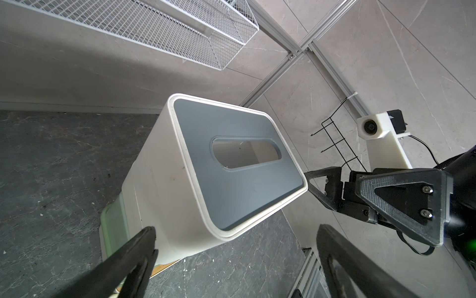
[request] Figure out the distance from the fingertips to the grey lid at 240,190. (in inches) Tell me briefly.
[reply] I'd put it at 1.8 inches.
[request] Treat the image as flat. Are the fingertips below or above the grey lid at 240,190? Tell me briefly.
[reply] In the image, the fingertips are below the grey lid at 240,190.
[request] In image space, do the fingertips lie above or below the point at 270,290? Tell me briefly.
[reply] In the shot, the fingertips are above the point at 270,290.
